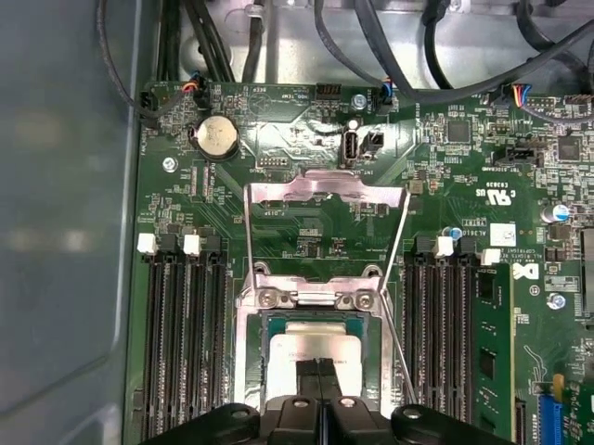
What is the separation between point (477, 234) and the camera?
185 millimetres

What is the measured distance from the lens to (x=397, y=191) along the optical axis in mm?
135

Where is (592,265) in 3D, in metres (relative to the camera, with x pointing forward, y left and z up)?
(0.180, -0.147, -0.019)

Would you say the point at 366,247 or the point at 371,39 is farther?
the point at 366,247

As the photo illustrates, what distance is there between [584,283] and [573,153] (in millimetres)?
67

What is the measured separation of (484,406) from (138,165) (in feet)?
0.655

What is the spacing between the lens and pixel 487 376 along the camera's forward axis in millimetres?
162

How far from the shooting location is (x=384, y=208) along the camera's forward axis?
18.4cm

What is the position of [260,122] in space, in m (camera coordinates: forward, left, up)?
(0.187, 0.018, 0.053)

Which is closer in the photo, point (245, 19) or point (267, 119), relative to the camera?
point (267, 119)

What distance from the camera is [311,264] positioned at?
182mm

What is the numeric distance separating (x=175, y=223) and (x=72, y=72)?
3.03 inches

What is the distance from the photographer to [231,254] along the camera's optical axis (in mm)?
181

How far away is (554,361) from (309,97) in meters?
0.180

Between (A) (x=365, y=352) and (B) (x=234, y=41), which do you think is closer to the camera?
(A) (x=365, y=352)

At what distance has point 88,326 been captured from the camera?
5.84 inches

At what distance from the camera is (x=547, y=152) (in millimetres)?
189
